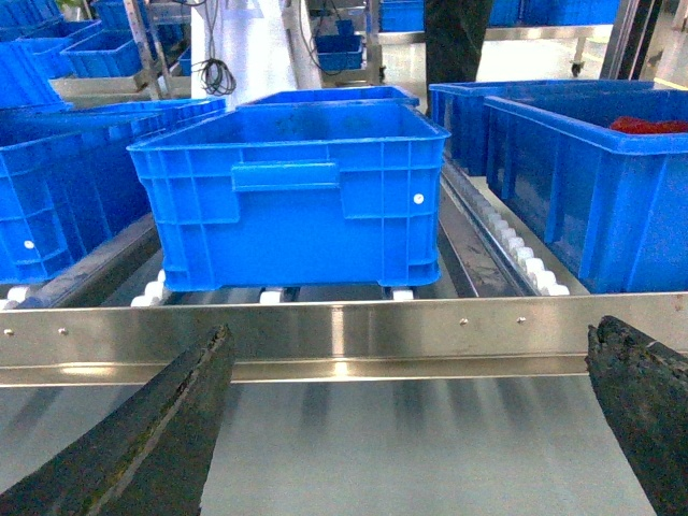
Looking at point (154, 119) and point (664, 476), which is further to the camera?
point (154, 119)

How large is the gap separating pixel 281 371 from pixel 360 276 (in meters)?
0.13

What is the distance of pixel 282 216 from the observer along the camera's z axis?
0.44 metres

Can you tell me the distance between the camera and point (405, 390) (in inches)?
31.78

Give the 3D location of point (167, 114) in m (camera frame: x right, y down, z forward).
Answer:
(-0.351, -0.294, 0.824)

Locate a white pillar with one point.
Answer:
[252, 48]

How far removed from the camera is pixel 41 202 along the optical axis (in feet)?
1.72

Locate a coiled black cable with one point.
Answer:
[218, 76]

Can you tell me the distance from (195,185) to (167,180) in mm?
27

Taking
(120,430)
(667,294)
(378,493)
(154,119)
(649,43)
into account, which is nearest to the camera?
(120,430)

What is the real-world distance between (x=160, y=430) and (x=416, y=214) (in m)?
0.39

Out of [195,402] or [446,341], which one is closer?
[195,402]

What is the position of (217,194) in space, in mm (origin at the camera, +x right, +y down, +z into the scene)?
(-132, -73, 430)

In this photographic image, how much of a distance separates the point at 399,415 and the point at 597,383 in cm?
71.0

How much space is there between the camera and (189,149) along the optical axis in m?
0.41

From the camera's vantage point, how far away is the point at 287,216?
0.44 m

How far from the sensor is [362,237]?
45.1 centimetres

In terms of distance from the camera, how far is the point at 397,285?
47.3 centimetres

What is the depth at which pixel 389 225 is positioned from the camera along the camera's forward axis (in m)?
0.45
